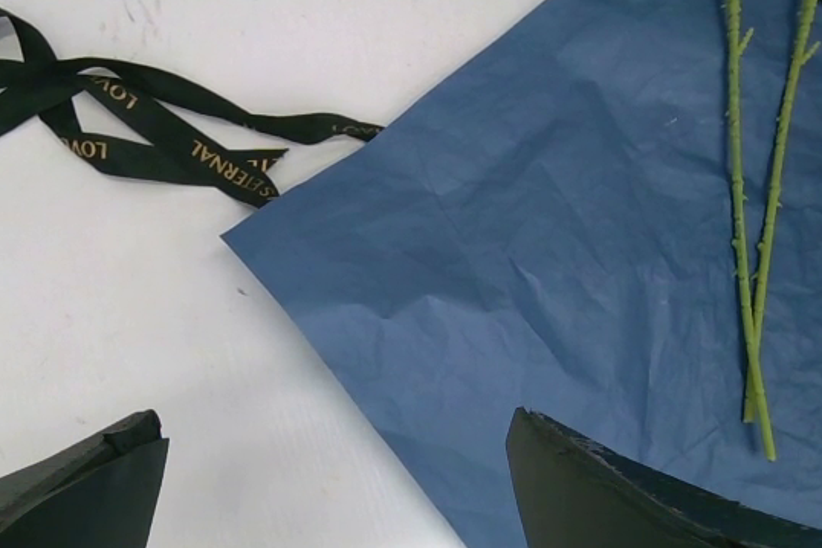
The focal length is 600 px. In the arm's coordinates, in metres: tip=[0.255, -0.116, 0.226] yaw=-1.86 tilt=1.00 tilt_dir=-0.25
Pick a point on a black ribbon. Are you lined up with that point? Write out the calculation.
Black ribbon: pixel (38, 86)
Going straight down, the gripper lands at: (363, 423)
Gap right in the image ≈ -0.213 m
Gap up in the image ≈ 0.222 m
Image right, in the arm's axes = (cos(yaw), sin(yaw)) = (cos(-1.86), sin(-1.86)) = (-0.285, -0.958)
Image up, in the arm's axes = (-sin(yaw), cos(yaw)) = (0.958, -0.285)
Move = gap right × image right + gap up × image up = -0.213 × (-0.285, -0.958) + 0.222 × (0.958, -0.285) = (0.273, 0.141) m
Target = tip + move = (0.255, -0.116) + (0.273, 0.141) = (0.528, 0.025) m
Length of the move = √(0.273² + 0.141²) = 0.307 m
Lined up (within 0.02 m)? 0.307 ≥ 0.02, so no
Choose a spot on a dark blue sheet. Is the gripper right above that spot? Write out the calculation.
Dark blue sheet: pixel (520, 248)
Going straight down, the gripper lands at: (363, 423)
Gap right in the image ≈ 0.092 m
Gap up in the image ≈ 0.100 m
Image right, in the arm's axes = (cos(yaw), sin(yaw)) = (cos(-1.86), sin(-1.86)) = (-0.285, -0.958)
Image up, in the arm's axes = (-sin(yaw), cos(yaw)) = (0.958, -0.285)
Move = gap right × image right + gap up × image up = 0.092 × (-0.285, -0.958) + 0.100 × (0.958, -0.285) = (0.070, -0.117) m
Target = tip + move = (0.255, -0.116) + (0.070, -0.117) = (0.325, -0.233) m
Length of the move = √(0.070² + (-0.117)²) = 0.136 m
Lined up (within 0.02 m)? 0.136 ≥ 0.02, so no
